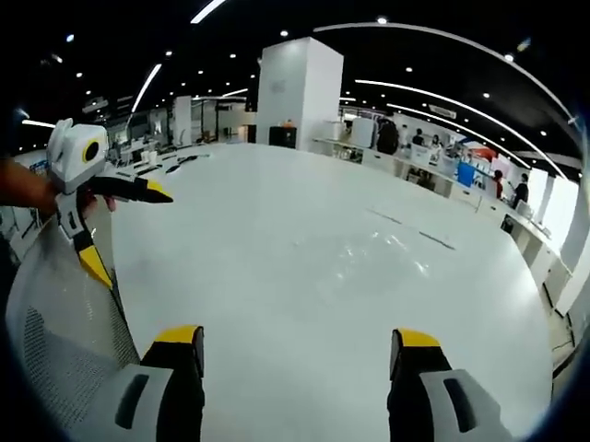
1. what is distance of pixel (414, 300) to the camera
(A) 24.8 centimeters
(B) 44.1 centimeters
A
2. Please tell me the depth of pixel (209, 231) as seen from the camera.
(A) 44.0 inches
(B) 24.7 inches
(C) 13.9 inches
C
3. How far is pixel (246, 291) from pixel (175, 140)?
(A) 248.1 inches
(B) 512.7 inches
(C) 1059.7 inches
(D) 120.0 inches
A
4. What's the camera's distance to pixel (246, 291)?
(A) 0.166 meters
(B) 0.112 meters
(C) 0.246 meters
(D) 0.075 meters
C
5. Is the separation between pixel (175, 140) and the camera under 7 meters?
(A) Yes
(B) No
A
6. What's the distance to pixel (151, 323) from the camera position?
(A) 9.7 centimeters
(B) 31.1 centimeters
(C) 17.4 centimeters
C
